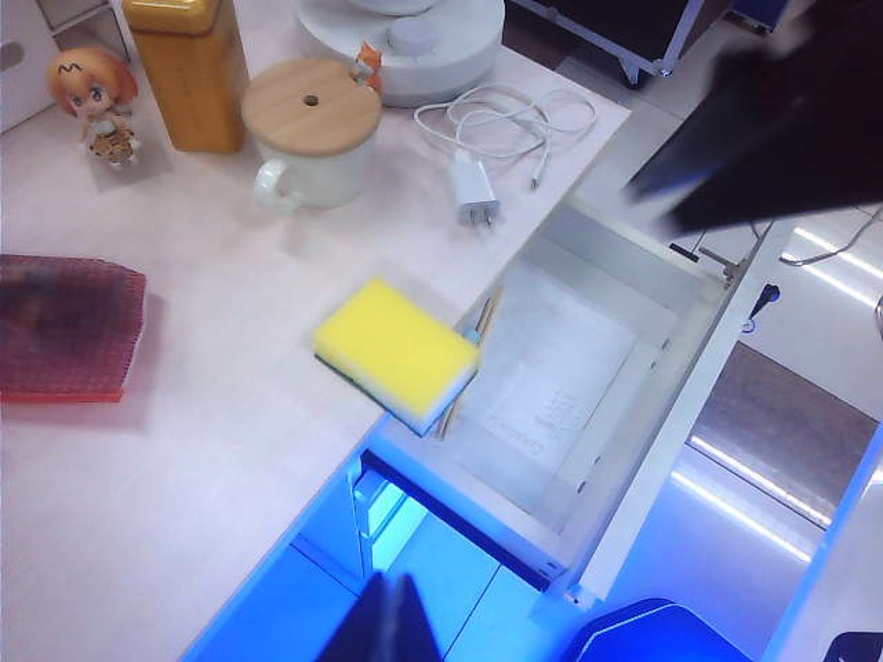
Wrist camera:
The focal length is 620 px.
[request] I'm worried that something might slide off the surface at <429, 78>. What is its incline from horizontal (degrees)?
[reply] 89 degrees.
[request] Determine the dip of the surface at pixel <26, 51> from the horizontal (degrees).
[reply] 88 degrees.
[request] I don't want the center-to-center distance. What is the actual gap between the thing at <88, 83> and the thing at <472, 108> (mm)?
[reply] 235 mm.
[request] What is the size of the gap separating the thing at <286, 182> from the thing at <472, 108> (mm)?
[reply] 104 mm.
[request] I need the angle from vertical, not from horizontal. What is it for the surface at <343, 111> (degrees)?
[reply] 88 degrees.
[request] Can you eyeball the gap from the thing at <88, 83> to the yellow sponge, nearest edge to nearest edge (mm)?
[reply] 228 mm.
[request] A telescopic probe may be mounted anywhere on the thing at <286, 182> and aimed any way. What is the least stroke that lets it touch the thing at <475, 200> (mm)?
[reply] 68 mm.
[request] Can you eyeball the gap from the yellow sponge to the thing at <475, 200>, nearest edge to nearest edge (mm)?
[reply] 107 mm.
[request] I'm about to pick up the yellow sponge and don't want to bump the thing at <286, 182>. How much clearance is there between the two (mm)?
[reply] 91 mm.
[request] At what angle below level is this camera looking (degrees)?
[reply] 59 degrees.
